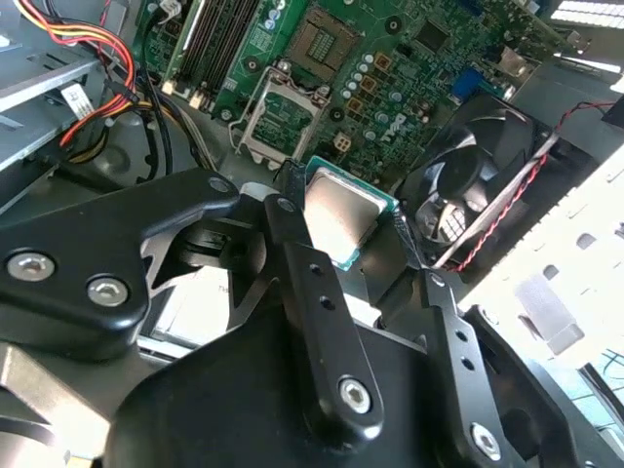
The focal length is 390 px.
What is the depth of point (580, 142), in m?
0.191
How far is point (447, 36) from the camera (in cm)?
28.2
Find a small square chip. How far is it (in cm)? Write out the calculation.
Pixel: (432, 36)
Endpoints: (421, 29), (443, 45)
Size in the image = sqrt((443 - 421)^2 + (45 - 29)^2) = 27 px
Physical size ≈ 2.1 cm
Distance = focal length * physical size / size in the image = 390 * 2.1 / 27 = 30.3 cm
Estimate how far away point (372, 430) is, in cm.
6.0
